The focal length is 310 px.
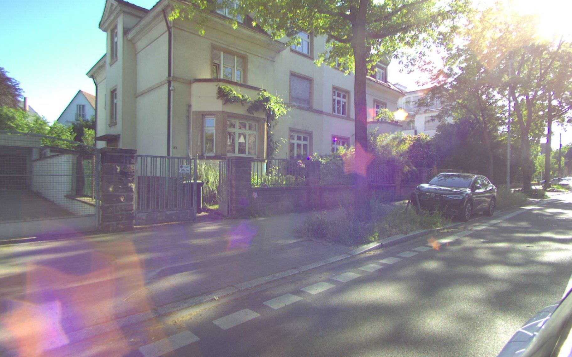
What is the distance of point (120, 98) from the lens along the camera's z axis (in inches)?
614

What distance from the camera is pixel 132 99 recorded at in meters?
15.8

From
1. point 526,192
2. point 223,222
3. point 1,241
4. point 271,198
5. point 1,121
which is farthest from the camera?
point 1,121

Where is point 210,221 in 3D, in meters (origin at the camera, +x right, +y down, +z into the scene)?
(-2.04, 1.11, 8.44)

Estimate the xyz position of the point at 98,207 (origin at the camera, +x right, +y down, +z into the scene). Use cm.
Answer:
(-444, 67, 729)

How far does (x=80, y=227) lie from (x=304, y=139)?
13957mm

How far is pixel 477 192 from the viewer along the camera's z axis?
11207 millimetres

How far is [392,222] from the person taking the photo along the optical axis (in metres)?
8.31

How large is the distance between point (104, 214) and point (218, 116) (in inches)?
288

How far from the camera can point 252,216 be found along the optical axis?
30.6 feet

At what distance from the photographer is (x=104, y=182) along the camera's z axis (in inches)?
269

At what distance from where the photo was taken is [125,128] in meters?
15.6

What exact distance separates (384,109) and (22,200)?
2166 centimetres

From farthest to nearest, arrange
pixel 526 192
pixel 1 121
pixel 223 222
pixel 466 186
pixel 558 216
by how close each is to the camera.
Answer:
1. pixel 1 121
2. pixel 526 192
3. pixel 558 216
4. pixel 466 186
5. pixel 223 222

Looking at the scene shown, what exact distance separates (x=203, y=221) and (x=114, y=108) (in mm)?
12315

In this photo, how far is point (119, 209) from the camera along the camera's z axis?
6955 millimetres

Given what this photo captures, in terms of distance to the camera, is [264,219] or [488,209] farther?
[488,209]

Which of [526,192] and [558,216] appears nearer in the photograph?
[558,216]

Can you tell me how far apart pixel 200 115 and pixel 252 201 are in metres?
5.55

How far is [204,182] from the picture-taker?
11.7 m

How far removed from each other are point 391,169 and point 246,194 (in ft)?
31.3

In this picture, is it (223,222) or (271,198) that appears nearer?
(223,222)

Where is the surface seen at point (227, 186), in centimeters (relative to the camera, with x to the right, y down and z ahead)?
(-174, 23, 931)
